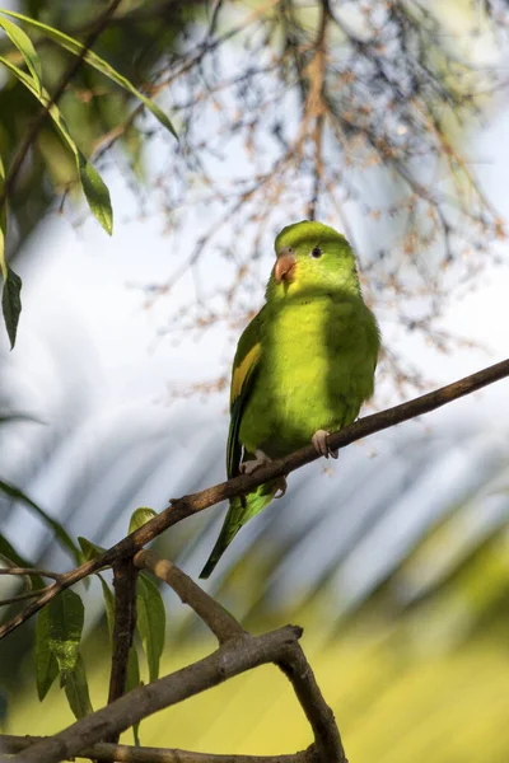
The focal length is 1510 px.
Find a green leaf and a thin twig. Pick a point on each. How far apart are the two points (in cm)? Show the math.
Green leaf: at (150, 622), depth ≈ 85.3 cm
Thin twig: at (122, 627), depth ≈ 80.2 cm
Offset across the image ≈ 1.3 cm
Depth offset = 85.3 − 80.2 = 5.1 cm
Distance = √(offset across the image² + depth offset²) = √(1.3² + 5.1²) = 5.3 cm
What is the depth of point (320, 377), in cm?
109.5
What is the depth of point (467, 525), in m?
1.030
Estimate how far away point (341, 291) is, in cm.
116.6
